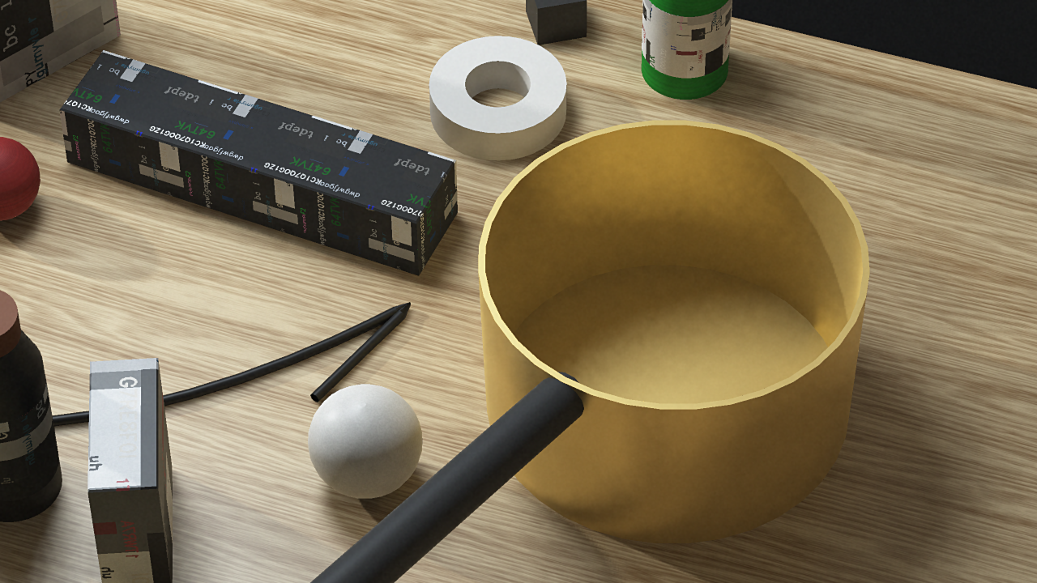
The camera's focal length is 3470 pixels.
range to the ball @ column 364, row 441: 1.50 m
the pot @ column 655, row 317 camera range: 1.60 m
depth to the box @ column 130, row 472: 1.45 m
the surface at column 613, row 536 camera depth: 1.52 m
the surface at column 477, row 49 range from camera: 1.70 m
